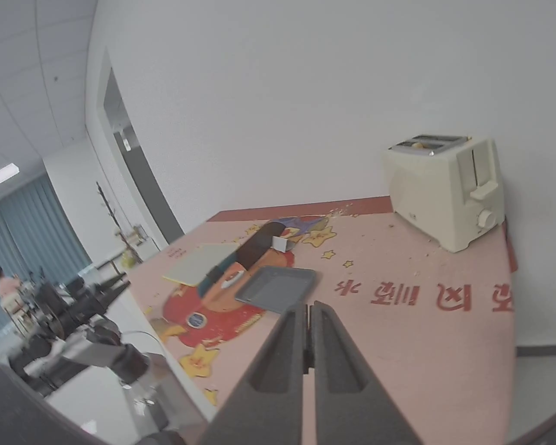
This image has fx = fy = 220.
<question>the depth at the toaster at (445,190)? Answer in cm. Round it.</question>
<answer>26 centimetres</answer>
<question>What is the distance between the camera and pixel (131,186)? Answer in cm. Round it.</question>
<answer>277 centimetres</answer>
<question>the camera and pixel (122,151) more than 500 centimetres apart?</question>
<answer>no</answer>
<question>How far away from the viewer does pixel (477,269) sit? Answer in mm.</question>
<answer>248 millimetres</answer>
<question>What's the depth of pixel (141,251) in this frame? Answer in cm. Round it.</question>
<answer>307 centimetres</answer>
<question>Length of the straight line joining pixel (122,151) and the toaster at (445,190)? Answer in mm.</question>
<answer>3528 millimetres</answer>
